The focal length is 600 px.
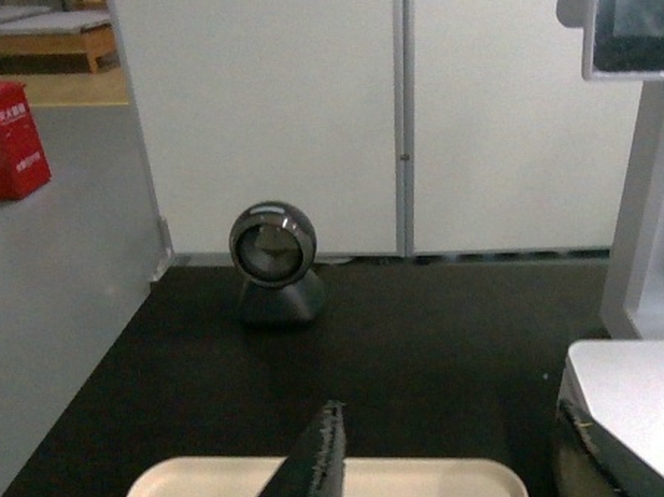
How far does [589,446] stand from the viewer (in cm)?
7.9

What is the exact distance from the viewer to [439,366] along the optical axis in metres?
0.57

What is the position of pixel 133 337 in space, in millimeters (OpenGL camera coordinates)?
(-211, -97, -657)

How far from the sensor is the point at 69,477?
1.616 ft

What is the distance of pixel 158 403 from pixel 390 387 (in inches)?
8.54

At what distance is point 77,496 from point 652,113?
1.831ft

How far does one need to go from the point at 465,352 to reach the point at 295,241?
8.19 inches

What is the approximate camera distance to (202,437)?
51.8cm

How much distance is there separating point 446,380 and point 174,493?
256 millimetres

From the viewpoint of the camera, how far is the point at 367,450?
0.48m

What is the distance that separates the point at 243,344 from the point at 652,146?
433 millimetres

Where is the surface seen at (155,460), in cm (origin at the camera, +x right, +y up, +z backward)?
(-14.5, -17.7, -49.8)

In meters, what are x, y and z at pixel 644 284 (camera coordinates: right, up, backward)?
(0.281, -0.032, -0.506)

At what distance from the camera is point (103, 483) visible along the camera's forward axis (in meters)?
0.48

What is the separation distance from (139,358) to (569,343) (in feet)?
1.45

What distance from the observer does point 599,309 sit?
2.072 feet

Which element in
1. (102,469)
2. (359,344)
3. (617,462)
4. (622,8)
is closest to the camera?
(617,462)

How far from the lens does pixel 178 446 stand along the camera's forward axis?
51.2 cm

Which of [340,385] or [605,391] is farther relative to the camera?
[340,385]

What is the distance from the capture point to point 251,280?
63.7 cm

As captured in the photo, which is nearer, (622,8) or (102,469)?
(622,8)

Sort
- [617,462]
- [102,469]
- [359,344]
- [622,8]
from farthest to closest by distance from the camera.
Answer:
1. [359,344]
2. [102,469]
3. [622,8]
4. [617,462]

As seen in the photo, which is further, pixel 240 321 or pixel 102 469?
pixel 240 321
